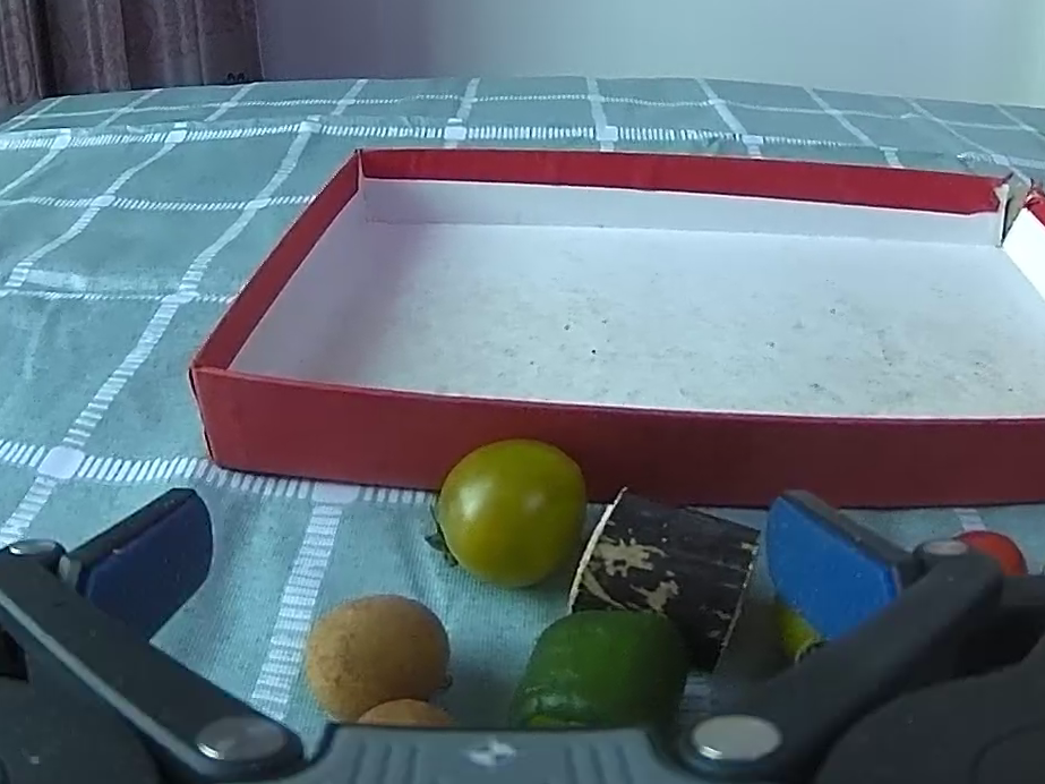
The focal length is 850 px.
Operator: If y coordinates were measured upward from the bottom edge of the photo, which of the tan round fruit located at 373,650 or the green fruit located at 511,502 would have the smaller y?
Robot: the tan round fruit
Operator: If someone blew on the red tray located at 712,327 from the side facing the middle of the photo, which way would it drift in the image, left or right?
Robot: right
